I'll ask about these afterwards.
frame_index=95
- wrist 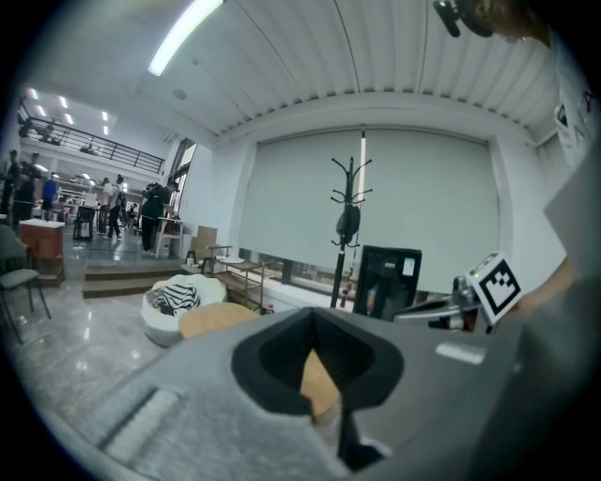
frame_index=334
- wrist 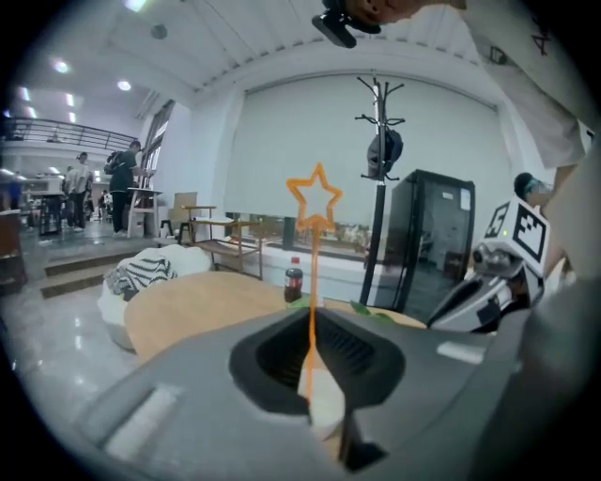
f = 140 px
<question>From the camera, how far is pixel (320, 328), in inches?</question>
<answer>4 inches</answer>
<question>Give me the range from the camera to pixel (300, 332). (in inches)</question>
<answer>3 inches</answer>
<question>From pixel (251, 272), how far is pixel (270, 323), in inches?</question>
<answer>82 inches</answer>
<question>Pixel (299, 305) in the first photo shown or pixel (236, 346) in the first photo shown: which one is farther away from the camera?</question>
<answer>Pixel (299, 305) in the first photo shown</answer>
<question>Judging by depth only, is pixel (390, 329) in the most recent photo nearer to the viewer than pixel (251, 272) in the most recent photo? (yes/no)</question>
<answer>Yes</answer>
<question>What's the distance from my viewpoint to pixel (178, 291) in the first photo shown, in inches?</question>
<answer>77 inches</answer>
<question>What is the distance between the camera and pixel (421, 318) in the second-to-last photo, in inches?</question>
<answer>6 inches</answer>
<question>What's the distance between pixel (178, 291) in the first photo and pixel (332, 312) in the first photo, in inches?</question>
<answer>122 inches</answer>
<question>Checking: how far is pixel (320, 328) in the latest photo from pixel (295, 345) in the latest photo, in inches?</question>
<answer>1 inch</answer>
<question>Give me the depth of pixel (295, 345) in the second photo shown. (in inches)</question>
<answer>3 inches</answer>
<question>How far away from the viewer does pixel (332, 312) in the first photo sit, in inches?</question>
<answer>4 inches</answer>
